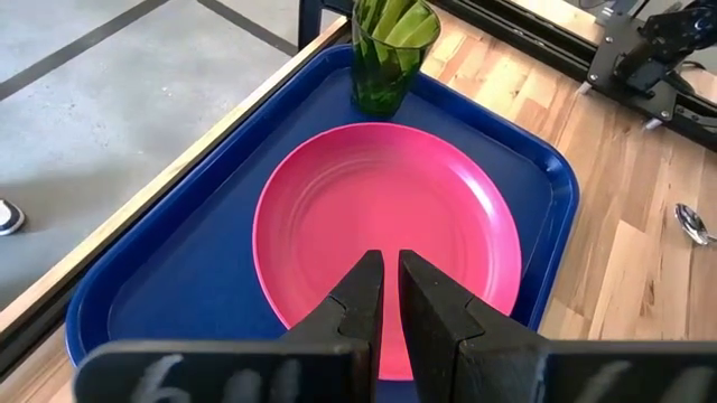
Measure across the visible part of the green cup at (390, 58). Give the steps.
Actual size ≈ 7.3 cm
Edges: (354, 58), (424, 58)
Size in pixels = 424 - 354 = 70 px
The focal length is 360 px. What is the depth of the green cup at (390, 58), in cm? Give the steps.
Depth = focal length · actual size / size in pixels = 360 · 7.3 / 70 = 37.5 cm
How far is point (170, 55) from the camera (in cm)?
155.6
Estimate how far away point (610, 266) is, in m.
0.403
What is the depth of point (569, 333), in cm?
36.1
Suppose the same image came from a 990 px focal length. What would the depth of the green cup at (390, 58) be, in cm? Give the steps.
Depth = focal length · actual size / size in pixels = 990 · 7.3 / 70 = 103.2 cm
